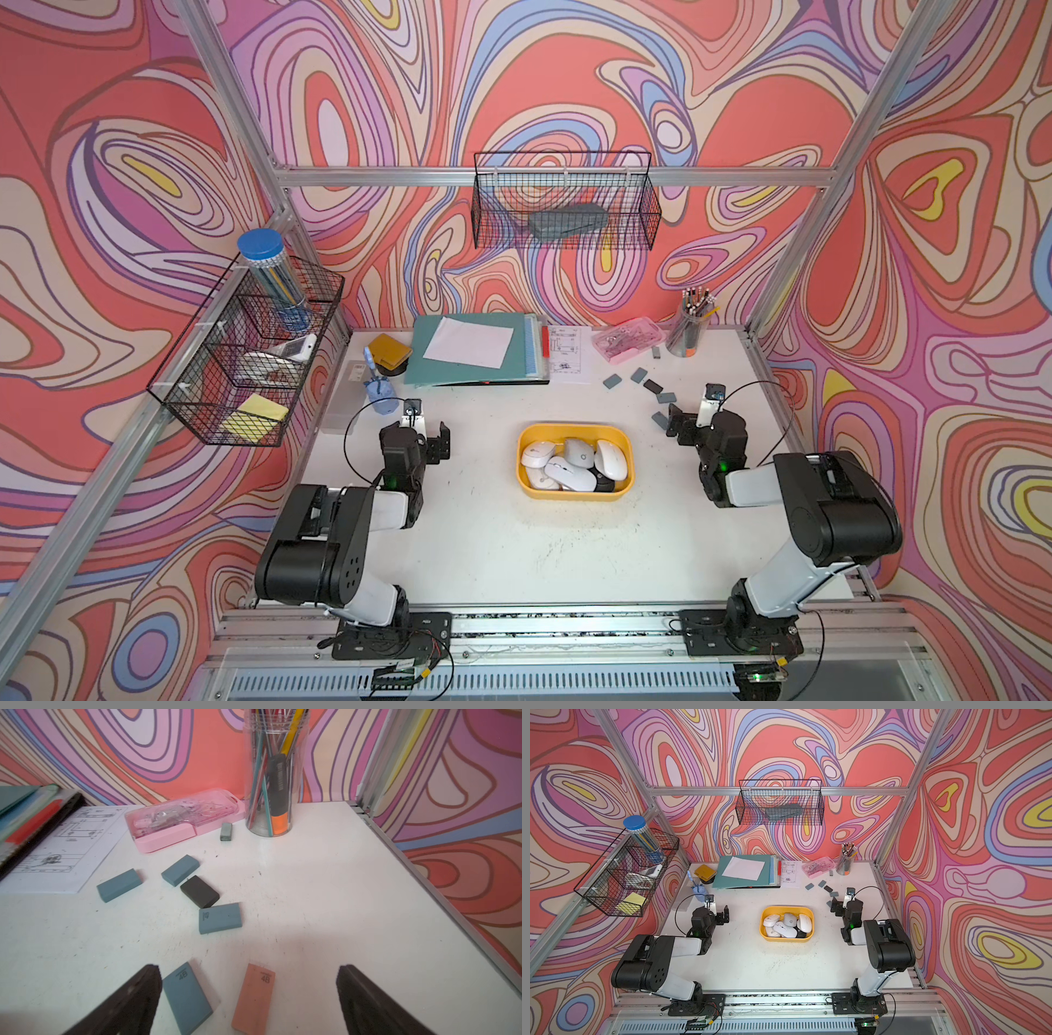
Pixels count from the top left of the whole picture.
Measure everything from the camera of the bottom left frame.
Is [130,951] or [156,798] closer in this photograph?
[130,951]

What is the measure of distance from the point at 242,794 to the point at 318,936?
324mm

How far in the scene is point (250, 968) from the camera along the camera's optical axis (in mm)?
170

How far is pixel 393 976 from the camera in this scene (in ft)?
0.575

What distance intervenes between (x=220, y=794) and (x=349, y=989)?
381mm

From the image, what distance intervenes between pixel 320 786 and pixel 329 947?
0.338m

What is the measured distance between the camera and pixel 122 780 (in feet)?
1.227

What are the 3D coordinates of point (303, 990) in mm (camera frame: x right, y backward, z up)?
(44, -165, -100)

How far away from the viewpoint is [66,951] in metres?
0.184

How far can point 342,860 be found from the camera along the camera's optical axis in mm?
283

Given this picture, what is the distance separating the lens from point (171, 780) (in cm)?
38.0

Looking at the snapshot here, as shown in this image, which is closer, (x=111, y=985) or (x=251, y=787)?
(x=111, y=985)

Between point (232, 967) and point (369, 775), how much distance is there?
44.7 cm

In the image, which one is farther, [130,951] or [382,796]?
[382,796]

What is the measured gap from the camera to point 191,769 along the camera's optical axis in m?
0.372

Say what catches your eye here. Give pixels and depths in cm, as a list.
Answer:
- highlighter (277, 785): 26.7 cm
- drawing sheet (56, 849): 28.3 cm
- orange eraser (254, 1000): 15.4 cm

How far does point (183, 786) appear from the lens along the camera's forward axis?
388mm

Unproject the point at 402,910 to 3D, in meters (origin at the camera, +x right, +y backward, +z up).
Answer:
(0.182, -0.227, -0.045)
